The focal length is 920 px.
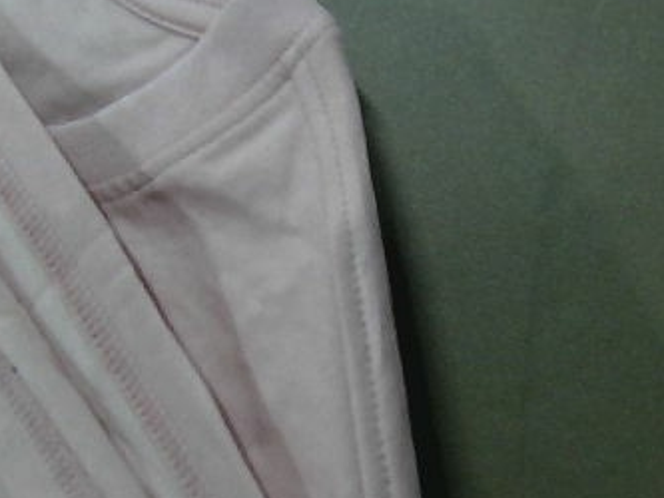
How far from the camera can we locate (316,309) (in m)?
0.188

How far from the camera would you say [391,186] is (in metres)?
0.202

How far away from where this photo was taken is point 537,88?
0.198 m

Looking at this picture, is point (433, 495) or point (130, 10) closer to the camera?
point (433, 495)

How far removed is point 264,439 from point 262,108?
71mm

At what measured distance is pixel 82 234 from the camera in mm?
207

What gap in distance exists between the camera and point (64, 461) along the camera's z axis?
19.7cm

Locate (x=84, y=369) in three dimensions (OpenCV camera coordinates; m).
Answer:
(-0.054, 0.026, 0.197)

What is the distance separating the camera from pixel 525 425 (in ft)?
0.633

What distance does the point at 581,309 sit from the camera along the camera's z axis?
0.193 m

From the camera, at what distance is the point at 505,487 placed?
0.193 meters

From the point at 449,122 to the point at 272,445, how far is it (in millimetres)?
79

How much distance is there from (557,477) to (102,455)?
95 millimetres

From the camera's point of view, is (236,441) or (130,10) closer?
(236,441)

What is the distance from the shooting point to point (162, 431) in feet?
0.618

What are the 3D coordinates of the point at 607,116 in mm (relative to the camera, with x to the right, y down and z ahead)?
(57, -28, 195)

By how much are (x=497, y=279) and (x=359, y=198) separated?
3.5cm

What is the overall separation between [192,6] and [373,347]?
0.092m

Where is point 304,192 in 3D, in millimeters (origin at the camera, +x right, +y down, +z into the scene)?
(-6, -12, 196)
